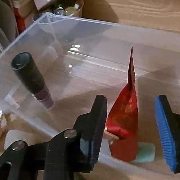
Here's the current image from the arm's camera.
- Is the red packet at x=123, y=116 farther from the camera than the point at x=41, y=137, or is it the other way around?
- The point at x=41, y=137, it's more distant.
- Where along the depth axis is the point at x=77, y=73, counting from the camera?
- Approximately 28.2 centimeters.
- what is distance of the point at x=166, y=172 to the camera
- That's 16.4 centimeters.
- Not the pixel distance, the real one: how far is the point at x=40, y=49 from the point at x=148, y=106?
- Best guess: 19.2 centimeters.
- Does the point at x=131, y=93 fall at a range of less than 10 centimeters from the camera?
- No.
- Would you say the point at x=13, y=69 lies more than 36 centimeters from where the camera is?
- No.
